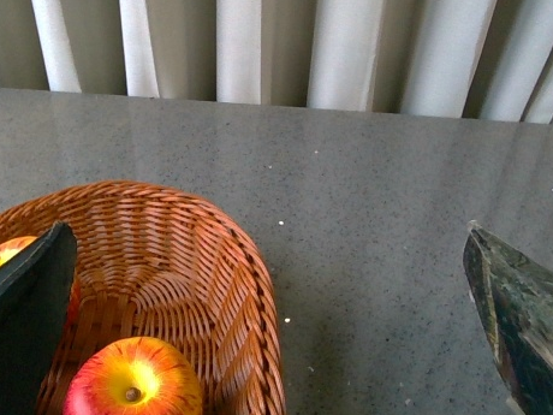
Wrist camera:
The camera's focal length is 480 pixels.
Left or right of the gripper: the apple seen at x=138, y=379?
left
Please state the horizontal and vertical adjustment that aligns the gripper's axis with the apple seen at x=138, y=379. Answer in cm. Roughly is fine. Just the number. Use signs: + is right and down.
[-5, 16]
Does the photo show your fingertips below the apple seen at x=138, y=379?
no
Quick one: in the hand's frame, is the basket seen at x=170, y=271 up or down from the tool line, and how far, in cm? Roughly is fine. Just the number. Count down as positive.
22
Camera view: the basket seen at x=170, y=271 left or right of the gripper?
left
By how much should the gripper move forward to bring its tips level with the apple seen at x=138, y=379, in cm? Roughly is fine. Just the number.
8
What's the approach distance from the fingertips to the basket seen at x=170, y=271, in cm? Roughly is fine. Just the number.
21
